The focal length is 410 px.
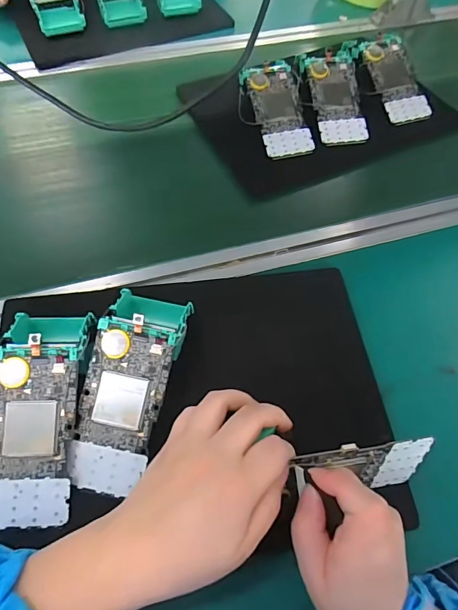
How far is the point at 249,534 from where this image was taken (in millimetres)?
245

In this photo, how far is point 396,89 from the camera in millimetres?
583

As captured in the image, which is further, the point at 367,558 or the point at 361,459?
the point at 361,459

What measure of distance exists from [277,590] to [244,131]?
0.513m

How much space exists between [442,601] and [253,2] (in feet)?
3.272

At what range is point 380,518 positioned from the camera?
0.234 meters

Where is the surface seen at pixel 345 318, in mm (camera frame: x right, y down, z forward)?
(117, 14, 411)

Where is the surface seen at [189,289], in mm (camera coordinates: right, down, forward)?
(-41, -16, 420)

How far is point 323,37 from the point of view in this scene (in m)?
0.724

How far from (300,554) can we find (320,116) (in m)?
0.517

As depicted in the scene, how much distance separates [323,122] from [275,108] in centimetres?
6.9

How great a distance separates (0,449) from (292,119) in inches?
19.74

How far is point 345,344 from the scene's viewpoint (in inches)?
15.72

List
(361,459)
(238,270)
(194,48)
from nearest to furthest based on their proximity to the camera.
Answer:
1. (361,459)
2. (238,270)
3. (194,48)

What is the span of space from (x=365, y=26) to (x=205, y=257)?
56.2 centimetres

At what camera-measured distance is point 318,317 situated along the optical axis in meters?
0.413

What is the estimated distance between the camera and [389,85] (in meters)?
0.590

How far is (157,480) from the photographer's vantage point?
0.260 m

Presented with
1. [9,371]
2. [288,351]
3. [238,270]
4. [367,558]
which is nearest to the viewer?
[367,558]

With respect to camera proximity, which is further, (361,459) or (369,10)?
(369,10)

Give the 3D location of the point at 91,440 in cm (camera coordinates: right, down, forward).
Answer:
(-11.2, 11.0, 33.1)

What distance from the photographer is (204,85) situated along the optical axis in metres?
0.600

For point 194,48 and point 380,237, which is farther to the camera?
point 194,48
